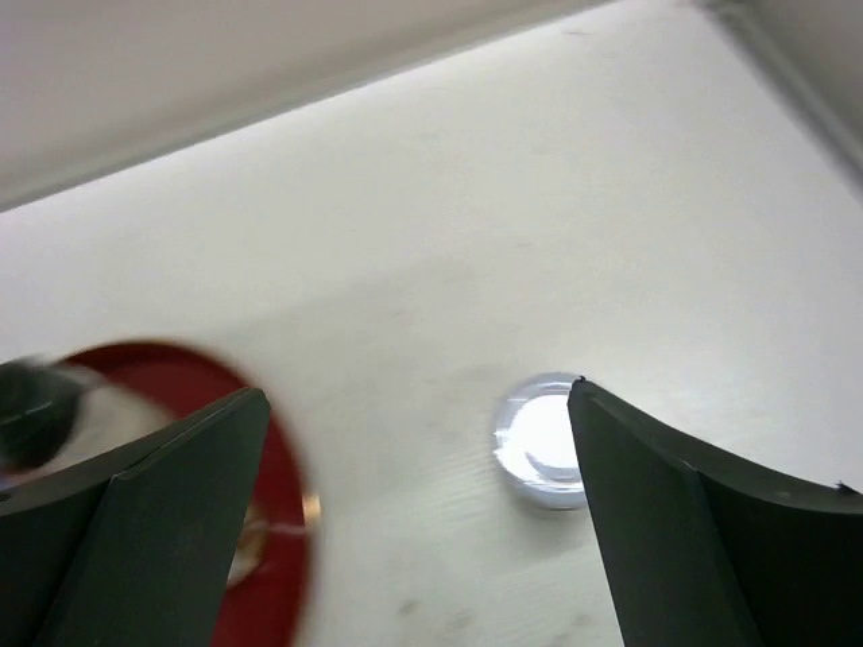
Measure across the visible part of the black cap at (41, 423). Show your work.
Physical size ≈ 5.3 cm
Edges: (41, 365), (41, 465)
Size in pixels = 465 - 365 = 100 px
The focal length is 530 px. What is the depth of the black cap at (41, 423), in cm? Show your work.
Distance from the camera = focal length × physical size / size in pixels = 530 × 5.3 / 100 = 28.1 cm
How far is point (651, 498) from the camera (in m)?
0.092
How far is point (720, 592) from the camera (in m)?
0.070
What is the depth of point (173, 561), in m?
0.096
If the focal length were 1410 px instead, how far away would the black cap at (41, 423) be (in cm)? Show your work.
Distance from the camera = focal length × physical size / size in pixels = 1410 × 5.3 / 100 = 74.7 cm
